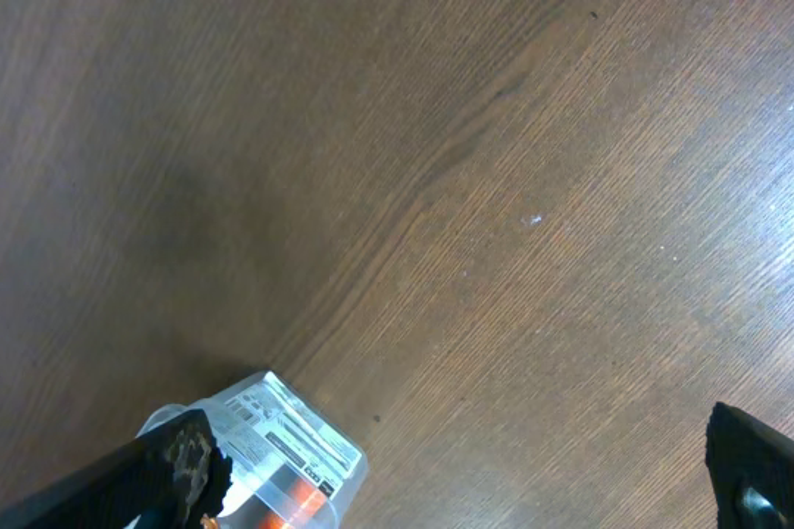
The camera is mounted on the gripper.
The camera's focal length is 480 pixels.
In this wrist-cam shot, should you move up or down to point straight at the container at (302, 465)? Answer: Down.
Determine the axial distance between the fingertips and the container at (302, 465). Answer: 14.4 centimetres.
